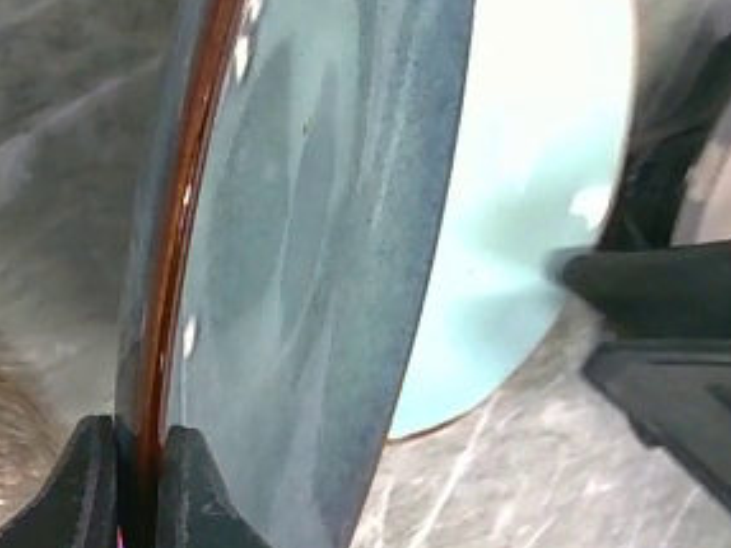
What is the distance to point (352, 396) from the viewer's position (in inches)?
9.57

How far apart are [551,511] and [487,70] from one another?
249mm

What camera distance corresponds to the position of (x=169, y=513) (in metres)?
0.102

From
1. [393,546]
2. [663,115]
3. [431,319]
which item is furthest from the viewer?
[663,115]

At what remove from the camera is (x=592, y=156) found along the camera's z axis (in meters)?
0.396

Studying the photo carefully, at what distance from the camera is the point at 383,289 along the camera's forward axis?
0.246m

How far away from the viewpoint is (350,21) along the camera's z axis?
0.193 metres

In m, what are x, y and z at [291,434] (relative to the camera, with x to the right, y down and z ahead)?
(-0.016, 0.034, 0.212)

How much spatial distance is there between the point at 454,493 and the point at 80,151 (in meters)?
0.249

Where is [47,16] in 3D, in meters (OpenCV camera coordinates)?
(-0.086, -0.070, 0.265)

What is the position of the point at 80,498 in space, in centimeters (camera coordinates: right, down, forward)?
(-3.1, 2.4, 10.4)

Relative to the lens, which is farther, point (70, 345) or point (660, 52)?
point (660, 52)

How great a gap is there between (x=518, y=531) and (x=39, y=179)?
0.317m

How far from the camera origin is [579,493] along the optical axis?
1.728 feet

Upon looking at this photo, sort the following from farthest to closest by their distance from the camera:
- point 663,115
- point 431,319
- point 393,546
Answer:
point 663,115
point 393,546
point 431,319

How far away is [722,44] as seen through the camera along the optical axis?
479mm

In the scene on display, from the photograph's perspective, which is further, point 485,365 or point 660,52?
point 660,52

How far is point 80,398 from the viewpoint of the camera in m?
0.305

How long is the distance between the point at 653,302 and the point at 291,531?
21.4 cm

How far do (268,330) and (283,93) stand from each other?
45 mm

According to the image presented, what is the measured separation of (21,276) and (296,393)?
11.2cm

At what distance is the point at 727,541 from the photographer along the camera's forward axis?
0.665 m

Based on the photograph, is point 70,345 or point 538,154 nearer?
point 70,345
